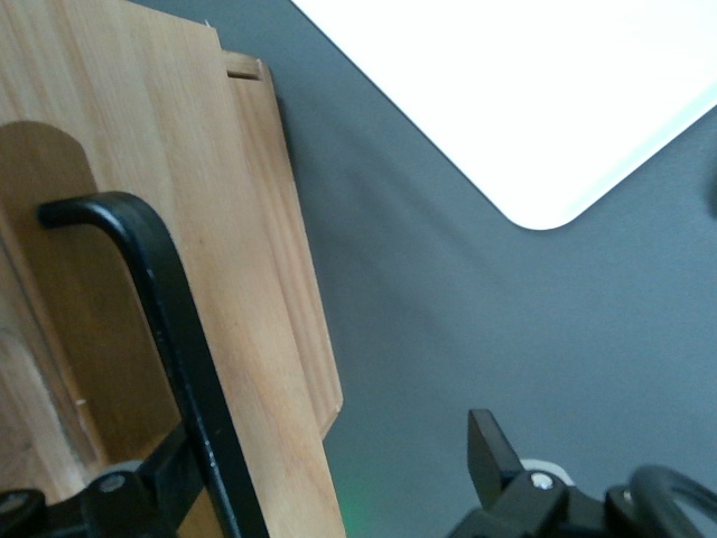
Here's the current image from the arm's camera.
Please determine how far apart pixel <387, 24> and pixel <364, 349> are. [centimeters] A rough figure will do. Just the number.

28

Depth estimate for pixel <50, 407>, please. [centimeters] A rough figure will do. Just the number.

12

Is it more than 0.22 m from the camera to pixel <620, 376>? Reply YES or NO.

YES

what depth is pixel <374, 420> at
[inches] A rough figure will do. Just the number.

18

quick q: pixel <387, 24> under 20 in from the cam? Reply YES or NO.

YES

